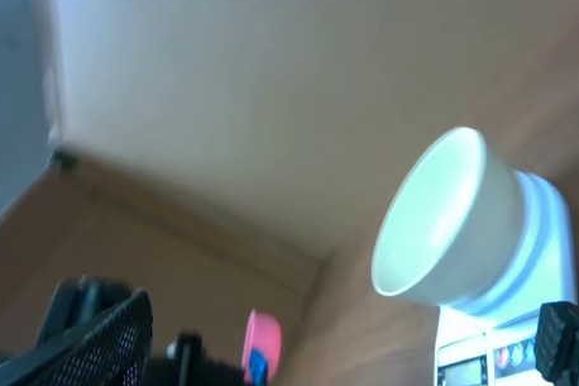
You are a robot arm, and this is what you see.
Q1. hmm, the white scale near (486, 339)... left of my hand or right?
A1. Right, judging by the image.

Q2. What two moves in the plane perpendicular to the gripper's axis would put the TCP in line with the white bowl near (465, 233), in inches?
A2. Go 3.2 inches right and 3.6 inches down.

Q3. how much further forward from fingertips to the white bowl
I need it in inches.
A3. 6.9 inches along the approach axis.

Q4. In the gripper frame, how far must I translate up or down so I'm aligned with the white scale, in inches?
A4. Target offset 7.5 inches down.

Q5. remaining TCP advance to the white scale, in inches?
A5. Close to 6.8 inches.

